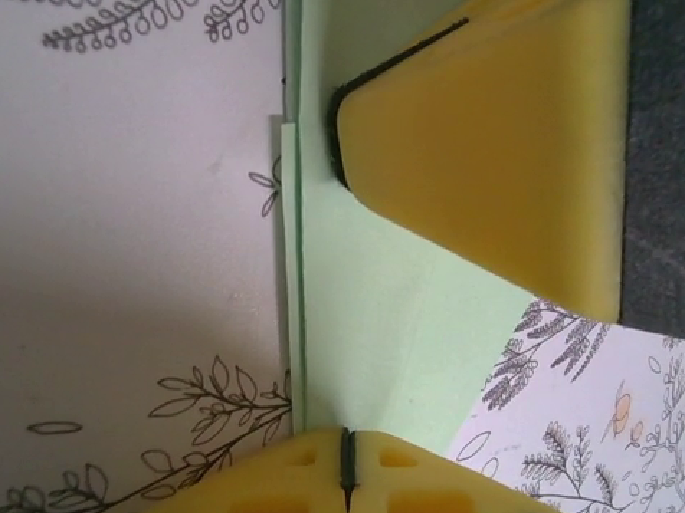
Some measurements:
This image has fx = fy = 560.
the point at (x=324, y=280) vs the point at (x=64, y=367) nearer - The point at (x=64, y=367).
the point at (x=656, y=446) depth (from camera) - 20 cm.
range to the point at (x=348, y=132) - 8 cm.
